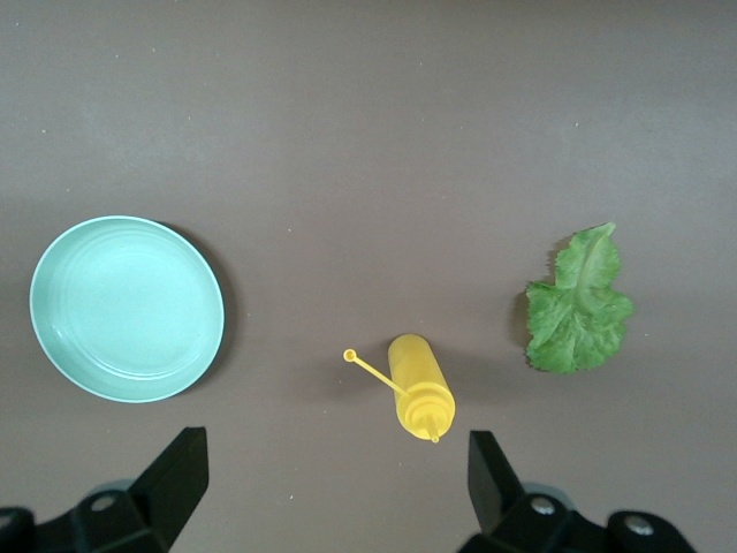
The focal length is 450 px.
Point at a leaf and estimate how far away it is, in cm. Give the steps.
Location: (577, 317)
Endpoints: (562, 251), (588, 368)
Apparent span = √((588 − 562)² + (368 − 251)²) = 120 px
True span ≈ 13.7 cm
Depth = focal length × true span ÷ apparent span = 450 × 13.7 ÷ 120 = 51.4 cm
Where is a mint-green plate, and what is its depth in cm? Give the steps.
Location: (129, 313)
Endpoints: (57, 239), (196, 378)
Apparent span = √((196 − 57)² + (378 − 239)²) = 197 px
True span ≈ 19.7 cm
Depth = focal length × true span ÷ apparent span = 450 × 19.7 ÷ 197 = 45.0 cm
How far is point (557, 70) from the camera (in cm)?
44.5
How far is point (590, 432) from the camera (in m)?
0.515
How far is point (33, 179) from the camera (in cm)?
45.8
